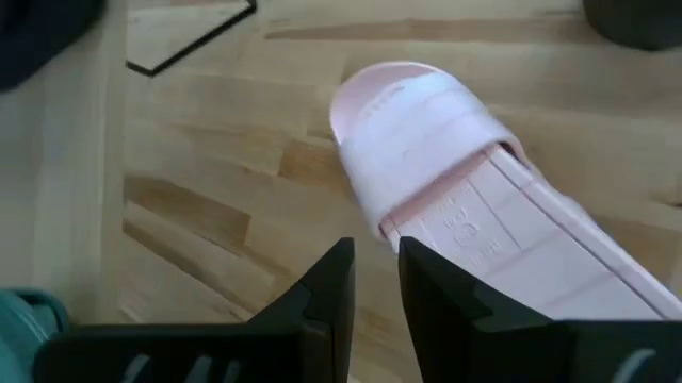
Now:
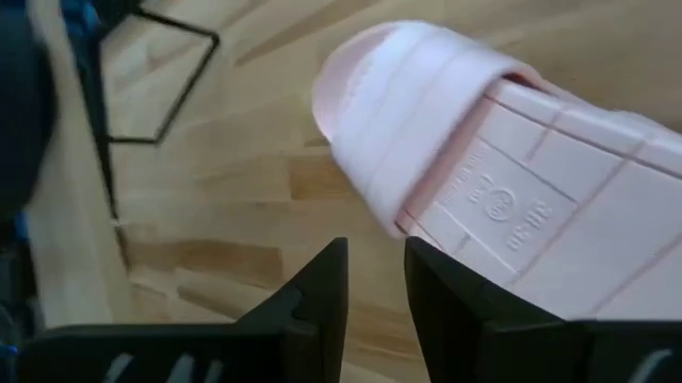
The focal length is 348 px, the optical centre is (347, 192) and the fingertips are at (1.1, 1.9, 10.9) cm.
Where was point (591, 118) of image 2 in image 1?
[549, 194]
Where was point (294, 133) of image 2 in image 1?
[301, 119]
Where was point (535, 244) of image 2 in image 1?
[483, 269]
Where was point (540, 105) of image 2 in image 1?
[518, 172]
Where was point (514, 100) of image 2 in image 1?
[501, 162]
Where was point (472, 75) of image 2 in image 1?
[477, 134]
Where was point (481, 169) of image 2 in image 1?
[461, 204]
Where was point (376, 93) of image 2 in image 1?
[396, 117]
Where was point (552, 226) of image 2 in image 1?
[499, 260]
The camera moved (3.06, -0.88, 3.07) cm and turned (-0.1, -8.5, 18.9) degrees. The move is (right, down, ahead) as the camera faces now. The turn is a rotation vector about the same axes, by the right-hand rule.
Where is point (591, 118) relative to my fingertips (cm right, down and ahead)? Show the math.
In image 1: (549, 194)
Lens distortion: small
Corrected for the turn = (549, 194) rotated by (0.1, 8.5, -18.9) degrees = (612, 112)
Disparity in x = 612 - 591 = 21 px
Pixels from centre = 612 - 347 = 265 px
Depth = (focal length * move right - pixels from centre * move ahead) / disparity = (348 * 3.06 - 265 * 3.07) / 21 = (1064.88 - 813.55) / 21 = 251.33 / 21 = 12.0 cm
Right of the camera = (x - centre x) * depth / focal length = (591 - 347) * 12.0 / 348 = 8.4 cm
Down from the camera = (y - centre y) * depth / focal length = (118 - 192) * 12.0 / 348 = -2.6 cm
Offset = (right, down, depth) - fingertips = (8.4, -2.6, 12.0) - (1.1, 1.9, 10.9) = (7.3, -4.5, 1.1) cm
Would the fingertips close on that exact spot? no
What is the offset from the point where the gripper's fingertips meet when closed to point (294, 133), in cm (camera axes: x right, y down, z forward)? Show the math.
In image 1: (301, 119)
Lens distortion: small
Corrected for the turn = (301, 119) rotated by (0.1, 8.5, -18.9) degrees = (331, 130)
Disparity in x = 331 - 294 = 37 px
Pixels from centre = 331 - 347 = -16 px
Depth = (focal length * move right - pixels from centre * move ahead) / disparity = (348 * 3.06 - (-16) * 3.07) / 37 = (1064.88 - (-49.12)) / 37 = 1114 / 37 = 30.1 cm
Right of the camera = (x - centre x) * depth / focal length = (294 - 347) * 30.1 / 348 = -4.6 cm
Down from the camera = (y - centre y) * depth / focal length = (133 - 192) * 30.1 / 348 = -5.1 cm
Offset = (right, down, depth) - fingertips = (-4.6, -5.1, 30.1) - (1.1, 1.9, 10.9) = (-5.7, -7.0, 19.2) cm
Would the fingertips close on that exact spot? no
